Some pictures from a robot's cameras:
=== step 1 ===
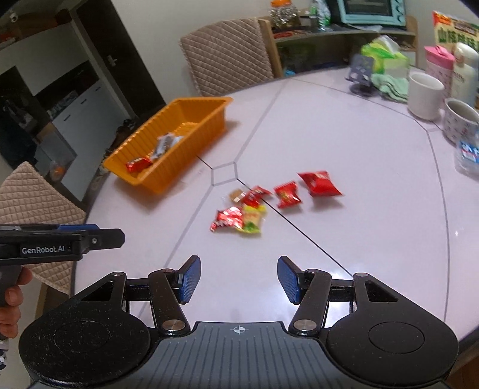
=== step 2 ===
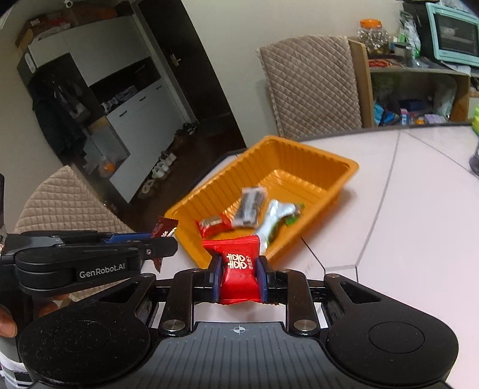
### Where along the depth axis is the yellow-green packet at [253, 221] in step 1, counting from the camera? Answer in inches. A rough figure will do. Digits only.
12

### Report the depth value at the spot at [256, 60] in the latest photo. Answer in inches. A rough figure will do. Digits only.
42

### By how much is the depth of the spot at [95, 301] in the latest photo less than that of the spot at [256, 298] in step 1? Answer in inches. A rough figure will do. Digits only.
7

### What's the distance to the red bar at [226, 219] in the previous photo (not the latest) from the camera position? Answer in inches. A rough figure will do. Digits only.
12

